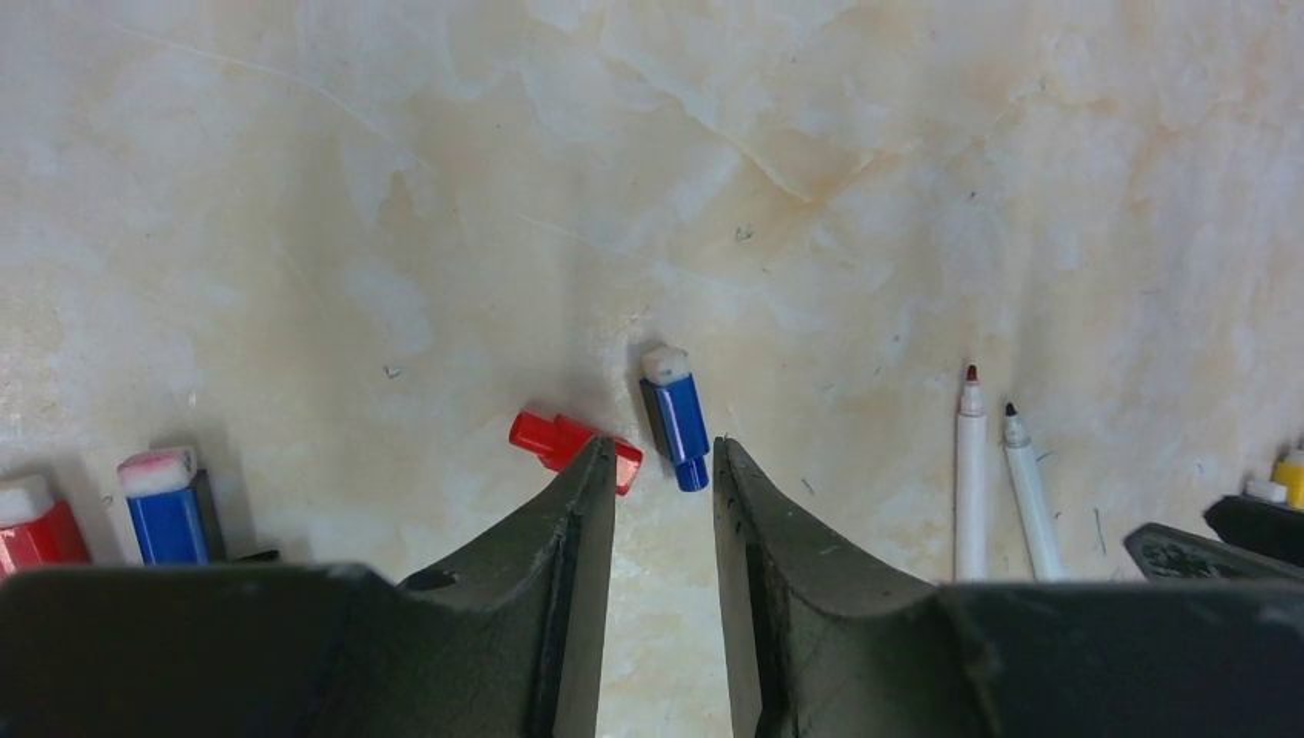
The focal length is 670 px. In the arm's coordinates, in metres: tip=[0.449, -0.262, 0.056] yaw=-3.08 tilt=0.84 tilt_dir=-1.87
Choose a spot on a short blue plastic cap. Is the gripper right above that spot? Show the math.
Short blue plastic cap: at (675, 423)
Spot straight below the gripper: (613, 426)
Error right in the image ≈ 0.014 m
Error up in the image ≈ 0.002 m
Image right, in the arm's axes = (cos(yaw), sin(yaw)) = (cos(-3.08), sin(-3.08)) = (-0.998, -0.062)
Image up, in the arm's axes = (-sin(yaw), cos(yaw)) = (0.062, -0.998)
Move = error right × image right + error up × image up = 0.014 × (-0.998, -0.062) + 0.002 × (0.062, -0.998) = (-0.014, -0.003) m
Target = tip + move = (0.449, -0.262) + (-0.014, -0.003) = (0.435, -0.265) m
Distance to move = √((-0.014)² + (-0.003)²) = 0.014 m
Lined up (within 0.02 m)? 0.014 < 0.02, so yes
